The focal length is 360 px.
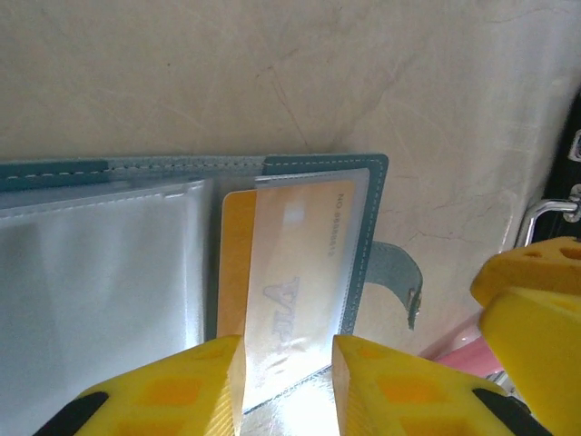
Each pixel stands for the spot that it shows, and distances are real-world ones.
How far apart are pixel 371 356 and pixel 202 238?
0.172 feet

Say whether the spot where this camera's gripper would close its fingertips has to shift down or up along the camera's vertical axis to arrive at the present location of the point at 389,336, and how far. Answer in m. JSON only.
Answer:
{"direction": "down", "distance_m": 0.039}

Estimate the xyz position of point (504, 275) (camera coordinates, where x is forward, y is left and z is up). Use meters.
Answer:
(0.110, -0.068, -0.018)

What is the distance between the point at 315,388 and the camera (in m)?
0.19

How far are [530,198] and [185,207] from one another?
33.5 centimetres

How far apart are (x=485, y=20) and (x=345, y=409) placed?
0.19 m

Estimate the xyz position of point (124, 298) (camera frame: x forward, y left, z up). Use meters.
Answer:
(0.089, 0.040, -0.020)

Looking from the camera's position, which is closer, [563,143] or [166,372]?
[166,372]

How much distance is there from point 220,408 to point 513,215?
0.32 metres

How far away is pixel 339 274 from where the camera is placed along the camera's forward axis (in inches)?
6.00

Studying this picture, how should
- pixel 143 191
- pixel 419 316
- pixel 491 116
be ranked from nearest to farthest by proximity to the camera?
pixel 143 191, pixel 491 116, pixel 419 316

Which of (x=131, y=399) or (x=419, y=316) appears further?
(x=419, y=316)

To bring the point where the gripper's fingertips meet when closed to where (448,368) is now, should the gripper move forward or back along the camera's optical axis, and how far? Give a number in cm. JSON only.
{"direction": "back", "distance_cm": 2.2}

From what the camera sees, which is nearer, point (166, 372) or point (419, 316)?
point (166, 372)

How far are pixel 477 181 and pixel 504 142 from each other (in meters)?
0.04

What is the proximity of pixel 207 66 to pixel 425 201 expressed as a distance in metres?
0.14

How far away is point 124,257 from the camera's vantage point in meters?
0.09

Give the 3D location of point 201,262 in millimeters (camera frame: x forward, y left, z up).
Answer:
(100, 24, -12)

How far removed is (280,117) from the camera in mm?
114

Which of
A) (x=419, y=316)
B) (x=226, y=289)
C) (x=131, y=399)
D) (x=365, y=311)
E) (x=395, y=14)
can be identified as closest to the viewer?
(x=131, y=399)

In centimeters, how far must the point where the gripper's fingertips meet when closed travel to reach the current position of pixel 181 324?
3.3

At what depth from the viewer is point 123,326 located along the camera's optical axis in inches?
3.58

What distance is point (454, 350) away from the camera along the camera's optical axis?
12.65 inches

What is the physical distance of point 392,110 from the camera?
0.490 ft

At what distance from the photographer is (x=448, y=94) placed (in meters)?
0.17

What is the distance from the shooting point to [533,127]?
10.40 inches

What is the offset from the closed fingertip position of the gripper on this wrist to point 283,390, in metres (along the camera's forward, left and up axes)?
(0.070, 0.002, -0.043)
